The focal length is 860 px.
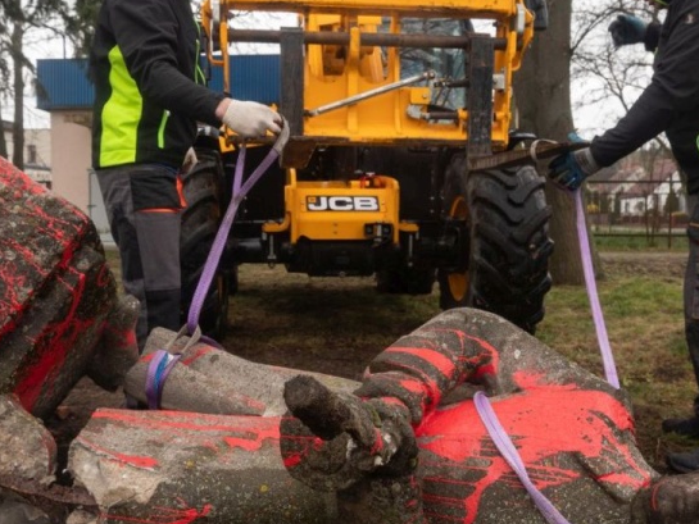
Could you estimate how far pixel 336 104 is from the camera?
467cm

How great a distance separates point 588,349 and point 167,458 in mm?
3879

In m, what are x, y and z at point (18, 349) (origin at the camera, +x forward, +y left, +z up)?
(2.17, 0.85, -0.22)

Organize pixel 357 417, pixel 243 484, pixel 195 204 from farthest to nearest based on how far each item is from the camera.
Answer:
pixel 195 204 > pixel 243 484 > pixel 357 417

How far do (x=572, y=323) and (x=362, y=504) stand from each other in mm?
4828

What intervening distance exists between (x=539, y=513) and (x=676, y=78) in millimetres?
1752

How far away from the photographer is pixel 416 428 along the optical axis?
86.1 inches

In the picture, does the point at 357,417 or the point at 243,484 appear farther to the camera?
the point at 243,484

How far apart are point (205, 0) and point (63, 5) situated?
5973 millimetres

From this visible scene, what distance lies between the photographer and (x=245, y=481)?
208 centimetres

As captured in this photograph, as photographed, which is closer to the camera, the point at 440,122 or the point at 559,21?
the point at 440,122

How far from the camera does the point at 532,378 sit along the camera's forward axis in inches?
95.8

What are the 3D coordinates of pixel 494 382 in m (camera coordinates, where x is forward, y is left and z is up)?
(2.50, -0.42, -0.35)

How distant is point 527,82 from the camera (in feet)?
30.3

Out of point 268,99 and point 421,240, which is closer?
point 421,240

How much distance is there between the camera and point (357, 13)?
4684 mm

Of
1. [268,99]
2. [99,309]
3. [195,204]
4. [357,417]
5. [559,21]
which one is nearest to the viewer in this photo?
[357,417]

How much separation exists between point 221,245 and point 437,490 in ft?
3.74

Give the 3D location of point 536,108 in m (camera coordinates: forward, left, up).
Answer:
(9.08, -1.92, 1.59)

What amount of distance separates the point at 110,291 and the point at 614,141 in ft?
6.25

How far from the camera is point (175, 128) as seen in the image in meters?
3.17

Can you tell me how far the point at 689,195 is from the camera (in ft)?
11.1

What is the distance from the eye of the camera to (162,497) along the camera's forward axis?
201 cm
